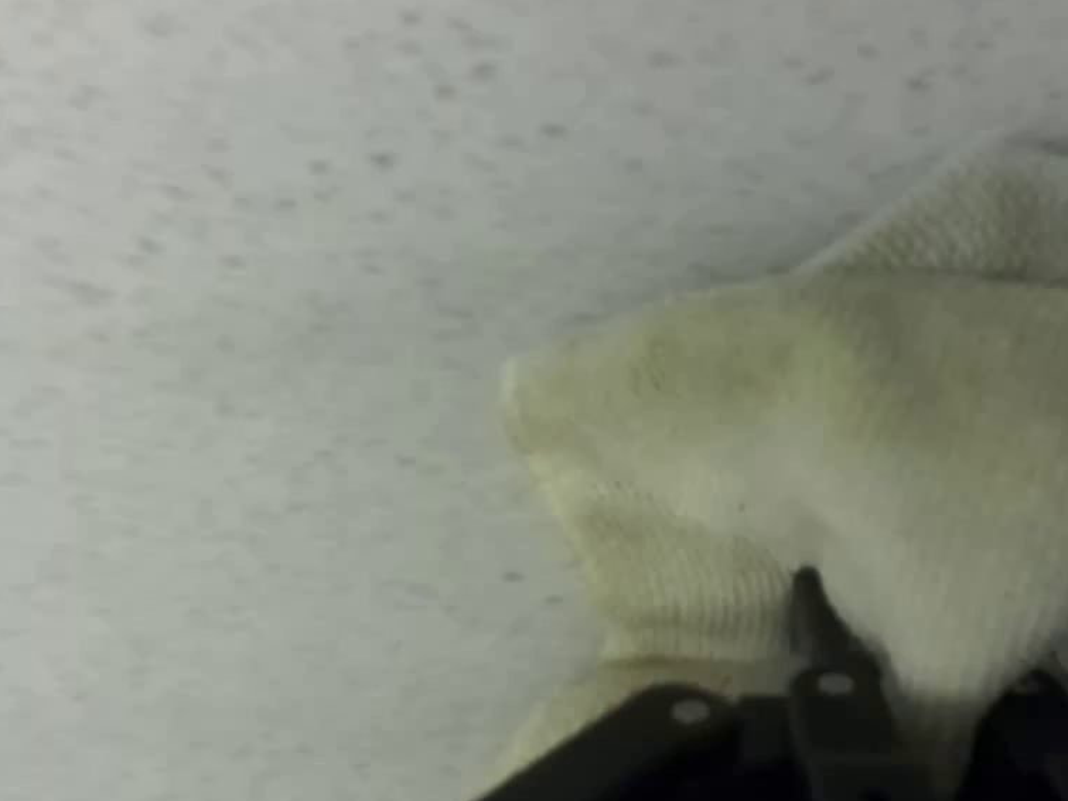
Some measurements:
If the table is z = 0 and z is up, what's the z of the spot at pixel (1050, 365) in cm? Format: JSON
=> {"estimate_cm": 4.6}
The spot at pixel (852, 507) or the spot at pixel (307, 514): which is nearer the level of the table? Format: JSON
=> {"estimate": "spot at pixel (307, 514)"}
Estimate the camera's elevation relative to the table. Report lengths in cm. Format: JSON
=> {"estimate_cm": 17.2}
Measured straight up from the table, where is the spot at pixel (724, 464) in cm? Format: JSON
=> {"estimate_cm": 3.6}
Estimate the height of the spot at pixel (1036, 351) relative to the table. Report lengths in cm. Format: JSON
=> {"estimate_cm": 4.4}
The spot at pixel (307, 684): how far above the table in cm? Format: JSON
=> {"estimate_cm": 0.0}
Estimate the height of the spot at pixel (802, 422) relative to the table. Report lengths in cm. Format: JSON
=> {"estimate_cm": 4.1}
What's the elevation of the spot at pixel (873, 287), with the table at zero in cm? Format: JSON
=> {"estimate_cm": 2.7}
